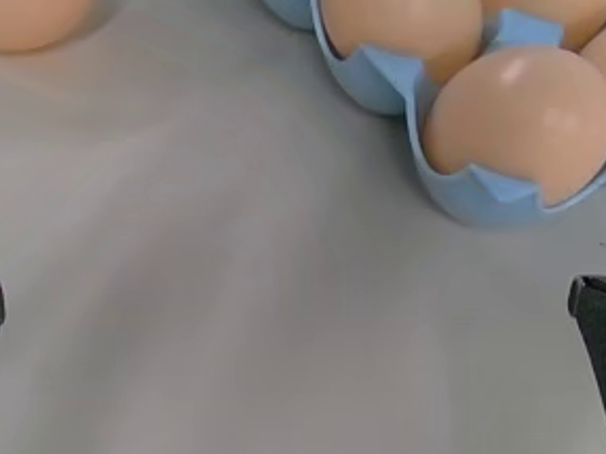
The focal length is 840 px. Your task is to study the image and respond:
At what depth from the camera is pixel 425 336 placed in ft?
0.646

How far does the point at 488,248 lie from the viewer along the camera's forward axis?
0.726 feet

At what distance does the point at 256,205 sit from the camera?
21.9 centimetres

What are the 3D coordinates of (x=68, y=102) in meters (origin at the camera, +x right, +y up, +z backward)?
(-0.068, 0.036, -0.237)

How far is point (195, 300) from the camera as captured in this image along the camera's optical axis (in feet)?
0.633

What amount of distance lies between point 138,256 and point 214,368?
0.120 feet

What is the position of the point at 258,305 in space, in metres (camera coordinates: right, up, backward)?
(-0.011, -0.018, -0.195)

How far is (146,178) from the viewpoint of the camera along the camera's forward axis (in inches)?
8.65

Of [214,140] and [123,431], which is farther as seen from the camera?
[214,140]

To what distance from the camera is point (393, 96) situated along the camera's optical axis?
22.1cm

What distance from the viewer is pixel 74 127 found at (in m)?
0.230

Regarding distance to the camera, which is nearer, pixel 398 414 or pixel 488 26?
pixel 398 414

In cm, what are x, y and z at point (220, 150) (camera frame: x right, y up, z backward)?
(-2.3, 2.1, -23.3)

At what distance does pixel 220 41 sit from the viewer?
272 mm

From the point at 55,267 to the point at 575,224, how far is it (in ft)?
0.454

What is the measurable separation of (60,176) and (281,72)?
0.084 metres

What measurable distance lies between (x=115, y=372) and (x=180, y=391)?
0.015 metres

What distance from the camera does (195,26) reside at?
0.276m

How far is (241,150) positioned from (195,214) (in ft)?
0.097

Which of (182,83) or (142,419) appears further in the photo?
(182,83)

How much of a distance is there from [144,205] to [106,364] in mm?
49
